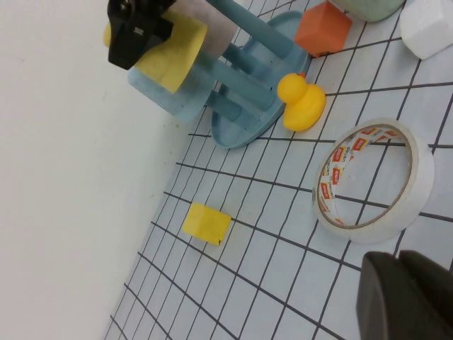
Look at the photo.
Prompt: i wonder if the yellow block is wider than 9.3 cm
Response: No.

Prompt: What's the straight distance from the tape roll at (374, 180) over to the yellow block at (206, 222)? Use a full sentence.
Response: The segment joining the tape roll and the yellow block has a length of 19 cm.

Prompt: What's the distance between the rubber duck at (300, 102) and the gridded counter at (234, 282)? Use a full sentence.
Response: From the rubber duck to the gridded counter it is 19 cm.

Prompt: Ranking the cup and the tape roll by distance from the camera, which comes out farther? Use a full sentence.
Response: In terms of distance to the camera, between the cup and the tape roll the larger belongs to the cup.

